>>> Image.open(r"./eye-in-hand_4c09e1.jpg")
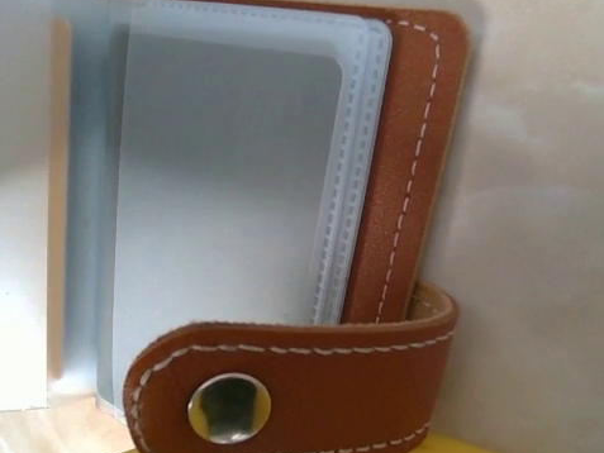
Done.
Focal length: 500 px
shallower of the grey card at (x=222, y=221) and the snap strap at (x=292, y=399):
The snap strap.
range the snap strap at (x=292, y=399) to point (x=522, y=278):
4 cm.
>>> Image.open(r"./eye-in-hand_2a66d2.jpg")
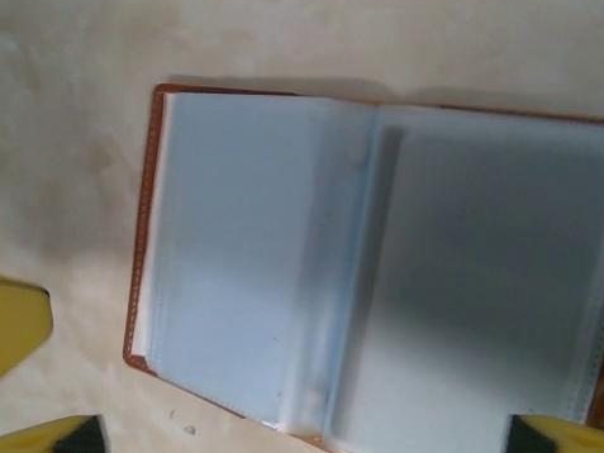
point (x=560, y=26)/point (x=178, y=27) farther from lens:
Point (x=178, y=27).
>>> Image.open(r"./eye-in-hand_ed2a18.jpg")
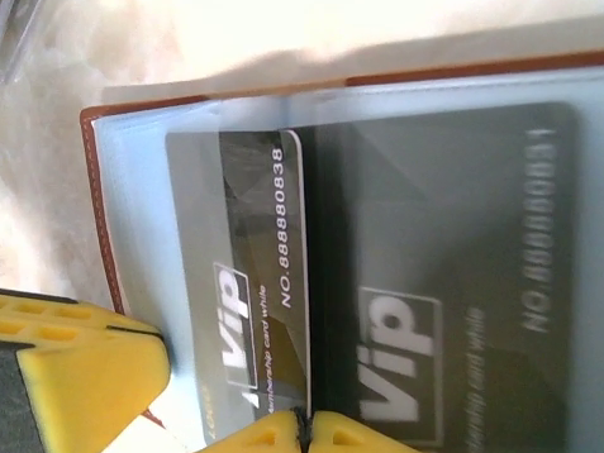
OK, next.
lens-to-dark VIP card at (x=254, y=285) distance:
10 cm.
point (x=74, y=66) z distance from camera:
17 cm.
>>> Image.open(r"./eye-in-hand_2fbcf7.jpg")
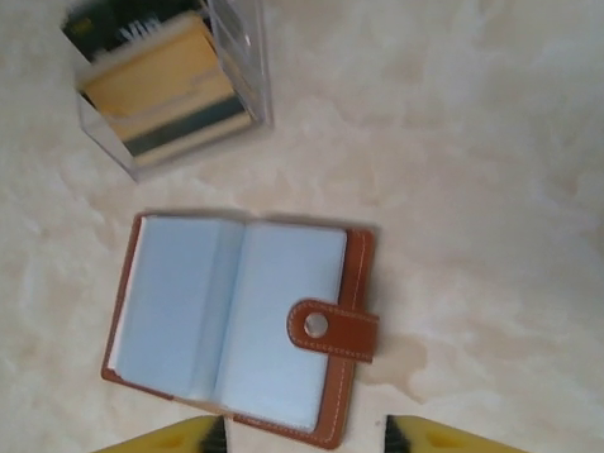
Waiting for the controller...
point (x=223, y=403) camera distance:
24 cm.
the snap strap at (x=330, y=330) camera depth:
20 cm.
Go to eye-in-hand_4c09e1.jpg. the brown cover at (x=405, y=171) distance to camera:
8 cm.
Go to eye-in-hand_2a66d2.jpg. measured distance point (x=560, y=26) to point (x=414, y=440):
11 cm.
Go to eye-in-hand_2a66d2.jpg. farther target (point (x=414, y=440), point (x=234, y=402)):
Point (x=234, y=402).
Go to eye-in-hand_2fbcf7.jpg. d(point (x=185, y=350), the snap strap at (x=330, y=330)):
9 cm.
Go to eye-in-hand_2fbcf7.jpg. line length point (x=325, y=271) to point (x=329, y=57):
13 cm.
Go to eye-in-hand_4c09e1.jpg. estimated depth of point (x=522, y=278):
7 cm.
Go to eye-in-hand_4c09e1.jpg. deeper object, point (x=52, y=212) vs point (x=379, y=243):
Point (x=52, y=212).
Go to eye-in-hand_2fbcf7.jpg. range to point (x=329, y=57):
28 cm.
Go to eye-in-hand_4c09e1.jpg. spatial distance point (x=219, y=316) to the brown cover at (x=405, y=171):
4 cm.
